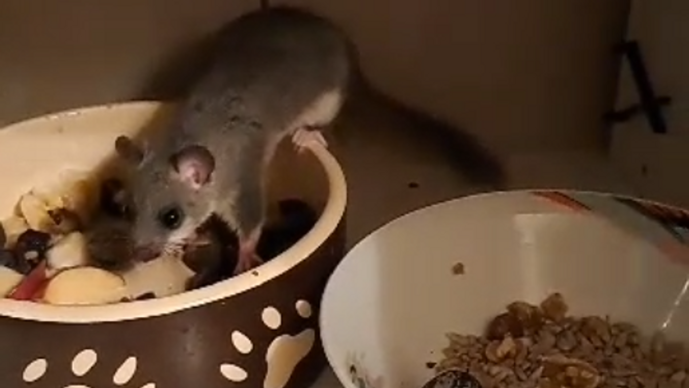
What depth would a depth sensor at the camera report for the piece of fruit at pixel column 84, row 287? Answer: 94.7 cm.
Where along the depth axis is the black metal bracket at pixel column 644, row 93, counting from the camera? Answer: 104.0 cm.
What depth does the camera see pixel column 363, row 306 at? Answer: 89.5 cm.
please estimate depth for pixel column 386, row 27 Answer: 108.3 cm.
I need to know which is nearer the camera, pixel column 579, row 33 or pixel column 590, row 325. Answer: Pixel column 590, row 325.
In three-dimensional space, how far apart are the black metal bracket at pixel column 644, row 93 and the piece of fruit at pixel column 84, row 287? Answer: 32.1 cm.
